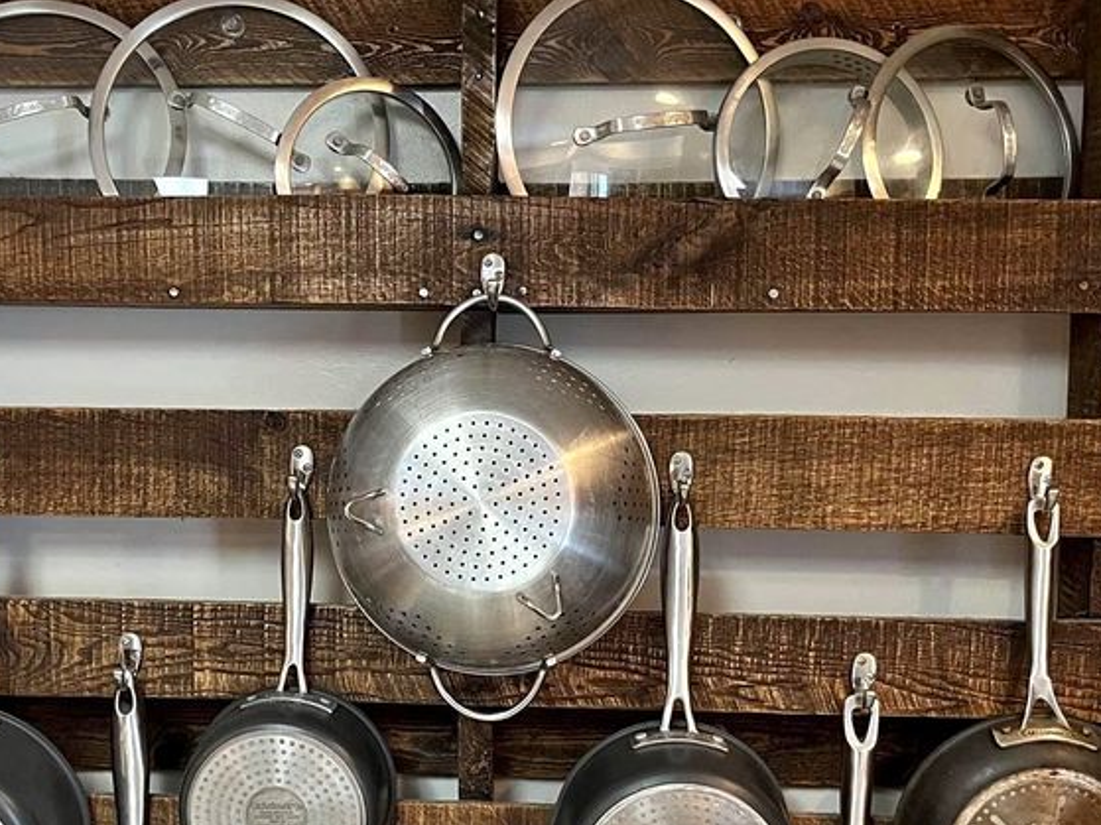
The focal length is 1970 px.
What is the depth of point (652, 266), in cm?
169.1
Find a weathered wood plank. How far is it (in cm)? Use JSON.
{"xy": [528, 243], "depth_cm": 169.3}
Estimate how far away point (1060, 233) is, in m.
1.68
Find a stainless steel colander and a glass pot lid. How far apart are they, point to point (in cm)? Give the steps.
Stainless steel colander: pixel (491, 505), depth ≈ 164.5 cm
Glass pot lid: pixel (10, 101), depth ≈ 180.8 cm
Offset across the image ≈ 57.7 cm
Depth offset = 180.8 - 164.5 = 16.3 cm
Straight-line distance = sqrt(offset across the image^2 + depth offset^2) = sqrt(57.7^2 + 16.3^2) = 60.0 cm
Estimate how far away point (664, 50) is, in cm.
173.8
